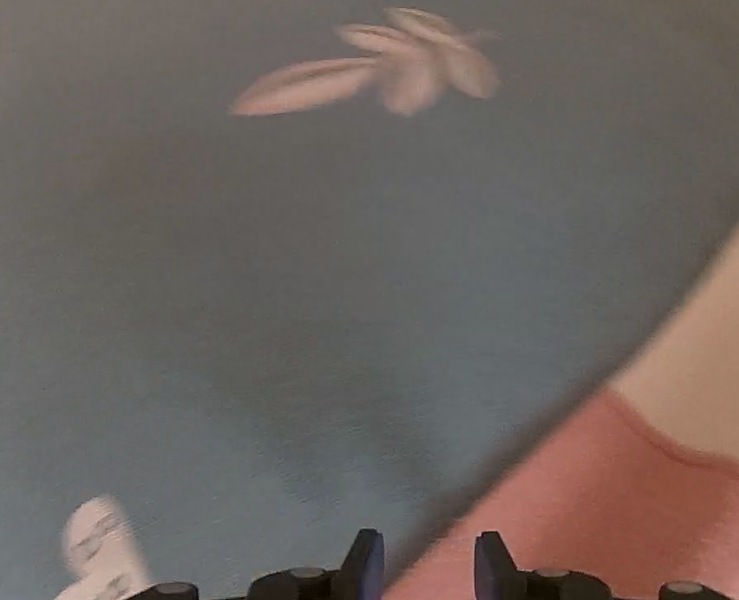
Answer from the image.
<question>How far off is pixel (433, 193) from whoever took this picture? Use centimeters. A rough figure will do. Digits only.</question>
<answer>22</answer>
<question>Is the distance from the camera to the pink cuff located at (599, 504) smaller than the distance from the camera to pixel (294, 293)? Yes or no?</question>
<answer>Yes</answer>
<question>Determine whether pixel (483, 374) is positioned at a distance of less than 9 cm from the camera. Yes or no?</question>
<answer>No</answer>
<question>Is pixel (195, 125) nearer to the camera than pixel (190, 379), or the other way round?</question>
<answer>pixel (190, 379)</answer>
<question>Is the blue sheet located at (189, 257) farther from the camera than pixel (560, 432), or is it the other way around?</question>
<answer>blue sheet located at (189, 257)</answer>
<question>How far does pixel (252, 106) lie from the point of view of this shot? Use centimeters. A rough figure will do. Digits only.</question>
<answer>25</answer>
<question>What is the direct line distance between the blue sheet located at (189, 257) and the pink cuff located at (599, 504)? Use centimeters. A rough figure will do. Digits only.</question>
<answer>16</answer>
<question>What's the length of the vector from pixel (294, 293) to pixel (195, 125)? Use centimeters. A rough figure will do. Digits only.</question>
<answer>10</answer>
